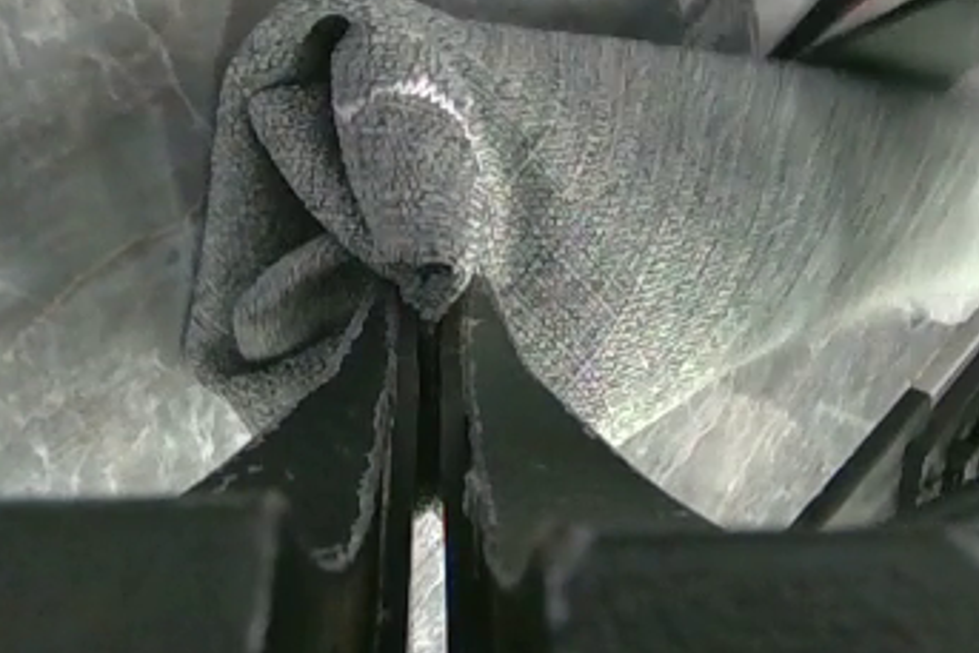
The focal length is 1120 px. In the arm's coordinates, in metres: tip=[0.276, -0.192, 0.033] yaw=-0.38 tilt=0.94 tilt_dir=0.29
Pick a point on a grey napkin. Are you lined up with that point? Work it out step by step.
Grey napkin: at (669, 215)
Spot straight below the gripper: (294, 243)
Gap right in the picture ≈ 0.045 m
Gap up in the picture ≈ 0.001 m
Picture right, in the arm's axes = (cos(yaw), sin(yaw)) = (cos(-0.38), sin(-0.38)) = (0.929, -0.371)
Picture up, in the arm's axes = (-sin(yaw), cos(yaw)) = (0.371, 0.929)
Move = gap right × picture right + gap up × picture up = 0.045 × (0.929, -0.371) + 0.001 × (0.371, 0.929) = (0.042, -0.016) m
Goal = tip + move = (0.276, -0.192) + (0.042, -0.016) = (0.318, -0.208) m
Length of the move = √(0.042² + (-0.016)²) = 0.045 m
Lined up (within 0.02 m)? 0.045 ≥ 0.02, so no
